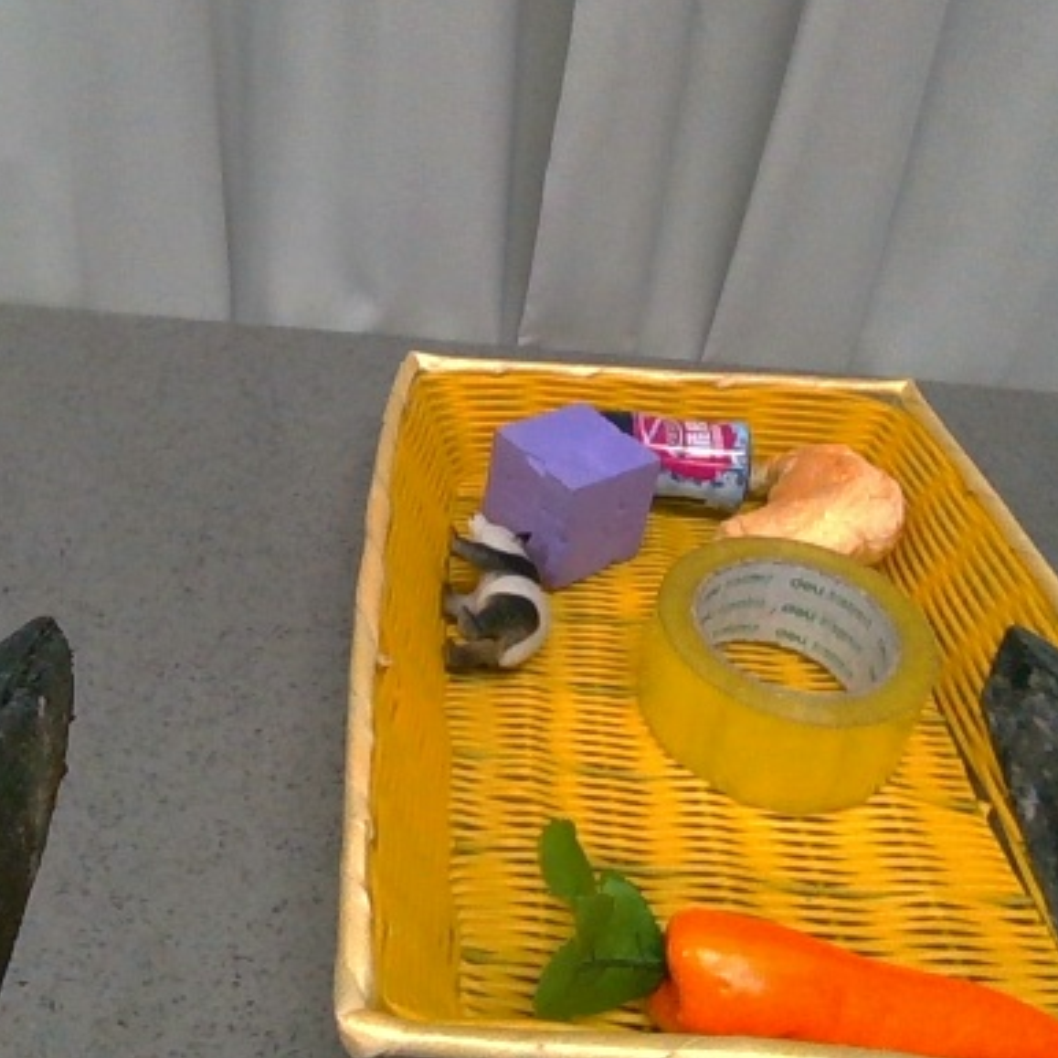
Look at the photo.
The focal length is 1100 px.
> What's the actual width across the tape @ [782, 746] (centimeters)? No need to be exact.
It's about 10 cm across.
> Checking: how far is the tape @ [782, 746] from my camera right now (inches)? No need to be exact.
The depth is 16 in.
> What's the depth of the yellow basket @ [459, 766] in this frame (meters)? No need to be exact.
It's roughly 0.43 m from the lens.
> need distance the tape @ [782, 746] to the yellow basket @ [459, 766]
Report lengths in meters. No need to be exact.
Looks like 0.12 m.
